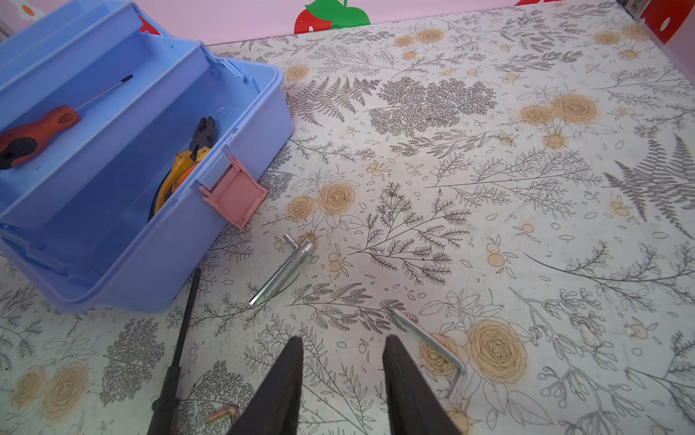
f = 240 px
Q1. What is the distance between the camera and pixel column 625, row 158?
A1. About 23.4 centimeters

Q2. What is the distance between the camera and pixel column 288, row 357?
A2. About 8.0 centimeters

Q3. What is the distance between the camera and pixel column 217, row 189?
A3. About 22.8 centimeters

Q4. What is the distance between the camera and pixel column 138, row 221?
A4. About 28.7 centimeters

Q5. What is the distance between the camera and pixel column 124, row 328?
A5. About 23.1 centimeters

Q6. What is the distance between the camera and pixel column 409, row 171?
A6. About 26.5 centimeters

